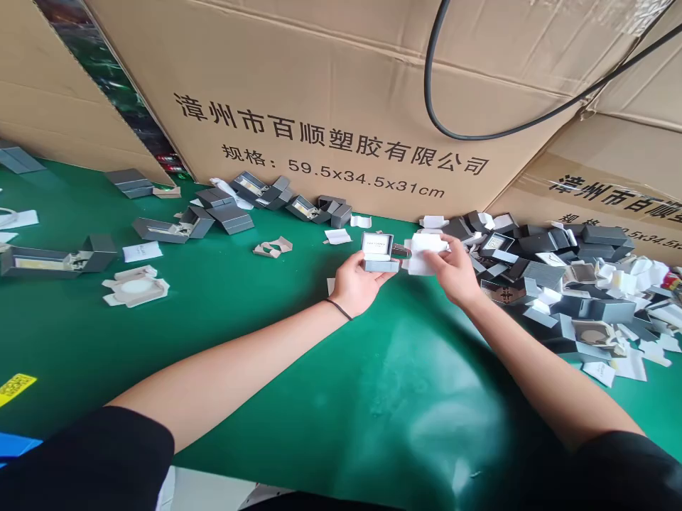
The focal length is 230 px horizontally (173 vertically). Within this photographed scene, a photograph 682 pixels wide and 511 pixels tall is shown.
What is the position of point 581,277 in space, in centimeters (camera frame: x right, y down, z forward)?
(42.5, 5.2, 33.2)

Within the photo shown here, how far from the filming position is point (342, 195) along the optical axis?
1.487ft

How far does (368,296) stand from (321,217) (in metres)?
0.24

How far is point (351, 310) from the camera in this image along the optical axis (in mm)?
294

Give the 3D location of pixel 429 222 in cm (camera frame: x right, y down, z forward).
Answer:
(18.3, -9.3, 44.9)

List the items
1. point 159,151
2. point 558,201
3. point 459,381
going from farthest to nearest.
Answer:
point 159,151
point 558,201
point 459,381

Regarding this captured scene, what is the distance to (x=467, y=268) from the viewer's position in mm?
278

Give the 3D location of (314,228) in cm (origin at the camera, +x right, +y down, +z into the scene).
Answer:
(-4.8, -6.8, 45.3)

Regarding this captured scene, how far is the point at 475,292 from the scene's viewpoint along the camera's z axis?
26.7 centimetres

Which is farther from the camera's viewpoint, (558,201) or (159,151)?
(159,151)

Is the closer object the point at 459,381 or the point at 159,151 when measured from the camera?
the point at 459,381

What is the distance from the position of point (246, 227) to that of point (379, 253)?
9.64 inches

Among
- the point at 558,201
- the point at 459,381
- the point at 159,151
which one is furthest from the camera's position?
the point at 159,151

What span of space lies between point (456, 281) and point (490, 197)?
25.8cm

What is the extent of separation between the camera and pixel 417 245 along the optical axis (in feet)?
1.05

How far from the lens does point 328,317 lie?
0.28 meters

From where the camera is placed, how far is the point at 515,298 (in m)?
0.33

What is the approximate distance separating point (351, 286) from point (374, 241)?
0.332ft

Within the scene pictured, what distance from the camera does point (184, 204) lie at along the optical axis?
1.573 feet

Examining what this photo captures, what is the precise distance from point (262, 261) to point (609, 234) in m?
0.58

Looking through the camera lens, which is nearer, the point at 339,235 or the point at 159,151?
the point at 339,235

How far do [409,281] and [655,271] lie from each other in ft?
1.33

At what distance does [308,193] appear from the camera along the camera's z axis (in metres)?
0.47
